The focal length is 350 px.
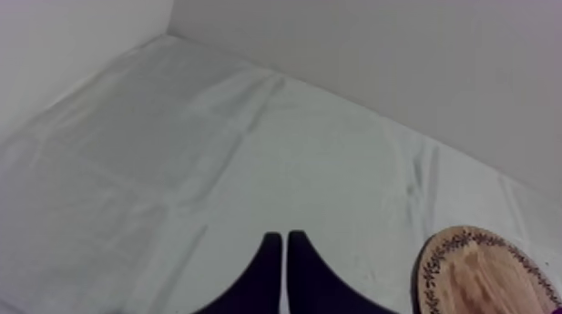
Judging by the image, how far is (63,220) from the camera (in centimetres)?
29.9

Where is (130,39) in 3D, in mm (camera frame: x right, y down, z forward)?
(-272, -214, 573)

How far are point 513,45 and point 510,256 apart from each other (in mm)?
350

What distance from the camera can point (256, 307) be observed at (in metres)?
0.068

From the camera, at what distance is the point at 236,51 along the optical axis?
65.3 centimetres

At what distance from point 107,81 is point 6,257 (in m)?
0.328

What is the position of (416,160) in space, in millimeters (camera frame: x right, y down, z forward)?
(218, 5, 539)

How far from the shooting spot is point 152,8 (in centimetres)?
59.1

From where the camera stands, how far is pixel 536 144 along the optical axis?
1.819 ft

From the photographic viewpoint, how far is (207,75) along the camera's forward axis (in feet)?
1.893

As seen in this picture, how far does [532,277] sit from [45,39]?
0.746m

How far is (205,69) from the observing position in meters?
0.589

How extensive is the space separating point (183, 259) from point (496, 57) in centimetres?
57.5

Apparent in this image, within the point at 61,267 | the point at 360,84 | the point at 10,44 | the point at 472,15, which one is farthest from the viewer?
the point at 360,84

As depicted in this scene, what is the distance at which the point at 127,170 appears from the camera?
1.222 ft

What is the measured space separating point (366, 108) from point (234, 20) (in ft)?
0.972

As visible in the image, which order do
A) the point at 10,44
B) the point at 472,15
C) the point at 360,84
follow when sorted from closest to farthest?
the point at 10,44, the point at 472,15, the point at 360,84

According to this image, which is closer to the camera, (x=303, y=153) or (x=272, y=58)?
(x=303, y=153)

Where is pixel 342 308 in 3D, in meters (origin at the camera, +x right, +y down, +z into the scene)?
(0.012, 0.031, 0.066)

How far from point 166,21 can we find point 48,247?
0.530 m

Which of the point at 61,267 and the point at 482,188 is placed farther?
the point at 482,188

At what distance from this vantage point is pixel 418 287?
32.8 cm
